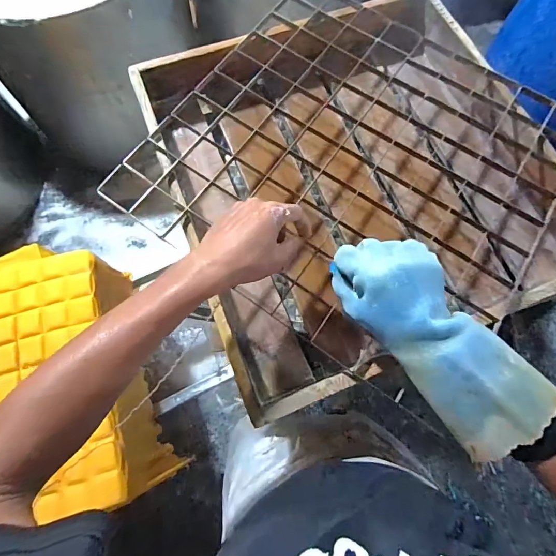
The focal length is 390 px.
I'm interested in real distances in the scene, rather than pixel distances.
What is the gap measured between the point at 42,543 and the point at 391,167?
618 mm

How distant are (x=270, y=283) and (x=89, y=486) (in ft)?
1.795

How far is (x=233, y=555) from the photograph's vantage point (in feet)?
1.227

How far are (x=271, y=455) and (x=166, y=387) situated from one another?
2.762ft

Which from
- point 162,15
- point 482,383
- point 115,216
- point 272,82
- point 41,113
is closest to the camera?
point 482,383

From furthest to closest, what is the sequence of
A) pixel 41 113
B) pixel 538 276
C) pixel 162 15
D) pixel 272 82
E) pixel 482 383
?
pixel 41 113, pixel 162 15, pixel 272 82, pixel 538 276, pixel 482 383

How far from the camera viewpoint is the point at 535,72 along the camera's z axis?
1199 millimetres

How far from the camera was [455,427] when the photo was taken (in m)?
0.382

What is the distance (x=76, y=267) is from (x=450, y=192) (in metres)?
0.781

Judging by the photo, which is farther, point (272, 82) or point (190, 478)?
point (190, 478)

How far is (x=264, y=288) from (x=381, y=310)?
0.746ft

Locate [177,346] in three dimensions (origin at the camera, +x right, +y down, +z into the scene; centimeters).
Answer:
(-39.3, 25.5, 152.1)

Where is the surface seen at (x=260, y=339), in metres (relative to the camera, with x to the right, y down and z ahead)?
(-0.026, 0.085, 0.562)

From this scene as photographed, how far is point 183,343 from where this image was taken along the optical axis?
152.5cm

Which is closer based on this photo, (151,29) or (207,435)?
(151,29)

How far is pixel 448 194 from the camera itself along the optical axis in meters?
0.628

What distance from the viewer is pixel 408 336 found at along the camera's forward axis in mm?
382

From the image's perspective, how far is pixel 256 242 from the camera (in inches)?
15.45

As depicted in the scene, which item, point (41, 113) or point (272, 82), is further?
point (41, 113)

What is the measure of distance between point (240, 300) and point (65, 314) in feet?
1.572

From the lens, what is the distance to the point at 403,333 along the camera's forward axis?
1.259 ft

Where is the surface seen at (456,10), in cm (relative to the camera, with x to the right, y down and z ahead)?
(86.1, -129.4, 175.5)

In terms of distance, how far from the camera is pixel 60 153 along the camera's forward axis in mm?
1536
